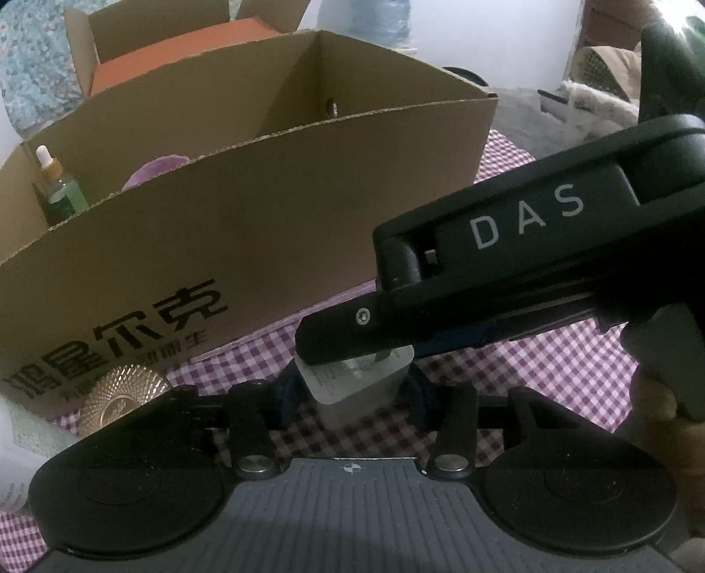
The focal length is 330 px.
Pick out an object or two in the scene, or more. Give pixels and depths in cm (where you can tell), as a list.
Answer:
- green dropper bottle [62,190]
- white charger [357,375]: 11.0 cm
- gold disc [121,384]: 10.9 cm
- checked cloth [551,375]: 16.0 cm
- white tube [22,445]
- cardboard box [265,199]: 11.4 cm

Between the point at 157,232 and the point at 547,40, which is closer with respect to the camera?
the point at 157,232

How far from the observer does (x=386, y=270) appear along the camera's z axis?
0.066 metres

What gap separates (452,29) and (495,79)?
0.572 meters

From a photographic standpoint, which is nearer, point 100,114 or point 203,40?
point 100,114

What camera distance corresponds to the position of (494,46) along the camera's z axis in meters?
1.507

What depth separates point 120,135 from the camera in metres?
0.210

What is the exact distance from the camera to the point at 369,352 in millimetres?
99

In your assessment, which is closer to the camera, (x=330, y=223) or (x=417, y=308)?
(x=417, y=308)

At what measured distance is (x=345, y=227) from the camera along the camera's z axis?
148mm

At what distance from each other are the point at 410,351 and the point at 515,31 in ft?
7.842

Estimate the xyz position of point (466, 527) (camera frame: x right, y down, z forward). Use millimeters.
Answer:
(19, 41, 43)

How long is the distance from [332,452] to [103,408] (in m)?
0.104

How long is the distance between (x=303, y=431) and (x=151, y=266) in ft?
0.324

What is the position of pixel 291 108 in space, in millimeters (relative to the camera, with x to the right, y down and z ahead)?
(-61, -176, 283)

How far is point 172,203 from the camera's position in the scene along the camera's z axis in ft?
0.308

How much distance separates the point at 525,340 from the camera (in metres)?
0.174

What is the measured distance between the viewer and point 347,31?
3.568 feet
